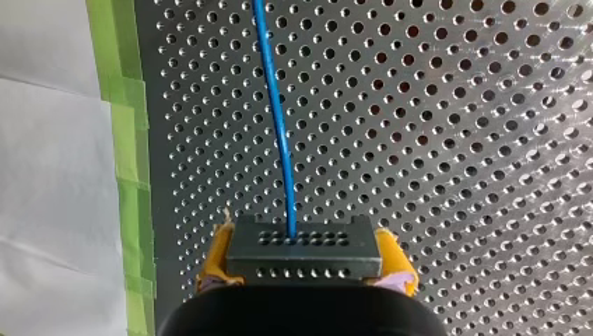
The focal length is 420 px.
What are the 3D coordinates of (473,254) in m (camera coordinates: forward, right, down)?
(0.361, 0.150, 0.063)

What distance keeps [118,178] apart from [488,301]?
0.384 metres

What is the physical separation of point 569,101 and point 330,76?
6.77 inches

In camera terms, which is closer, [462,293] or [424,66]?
[424,66]

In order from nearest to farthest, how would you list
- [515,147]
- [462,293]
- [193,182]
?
[515,147]
[462,293]
[193,182]

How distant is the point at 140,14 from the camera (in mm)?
365

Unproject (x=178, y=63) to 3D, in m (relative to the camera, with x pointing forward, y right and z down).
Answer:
(0.372, -0.106, -0.102)

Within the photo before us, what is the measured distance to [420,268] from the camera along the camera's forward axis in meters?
0.382

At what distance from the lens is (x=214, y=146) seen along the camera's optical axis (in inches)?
15.56

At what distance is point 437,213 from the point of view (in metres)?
0.359

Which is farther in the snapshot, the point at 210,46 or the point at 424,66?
the point at 210,46

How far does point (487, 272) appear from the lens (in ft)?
1.206

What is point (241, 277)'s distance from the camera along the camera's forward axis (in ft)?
0.368

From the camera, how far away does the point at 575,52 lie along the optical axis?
28.2 cm

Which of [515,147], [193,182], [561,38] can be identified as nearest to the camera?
[561,38]

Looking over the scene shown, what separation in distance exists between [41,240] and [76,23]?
30.0cm

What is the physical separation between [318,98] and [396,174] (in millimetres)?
91

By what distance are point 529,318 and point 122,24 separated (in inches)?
17.38

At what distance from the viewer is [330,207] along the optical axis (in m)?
0.385

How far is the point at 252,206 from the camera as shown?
16.17 inches

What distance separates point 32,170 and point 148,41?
24.1 centimetres

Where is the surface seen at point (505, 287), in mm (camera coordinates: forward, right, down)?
(365, 179, 93)

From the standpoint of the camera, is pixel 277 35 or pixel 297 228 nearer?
pixel 297 228
